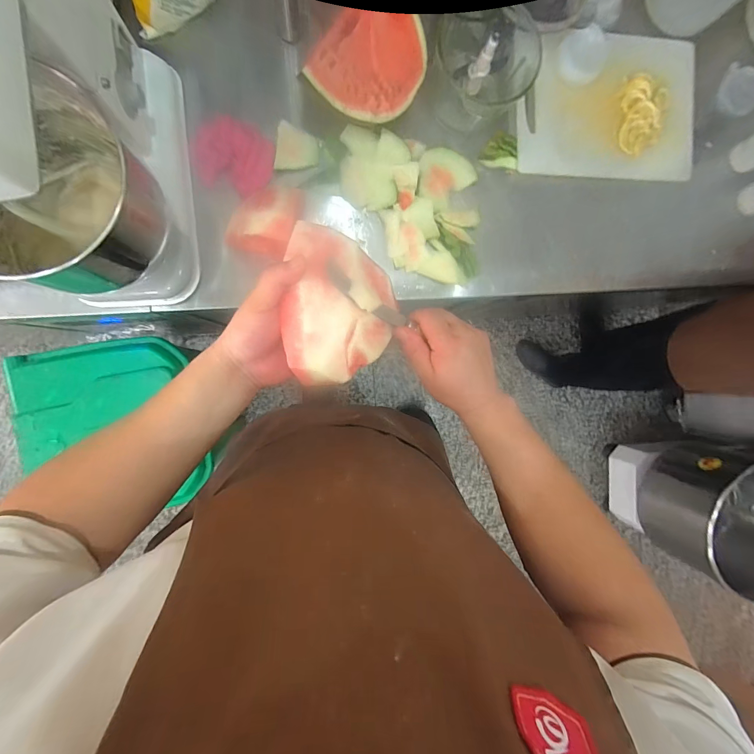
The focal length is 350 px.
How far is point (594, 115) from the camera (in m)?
0.700
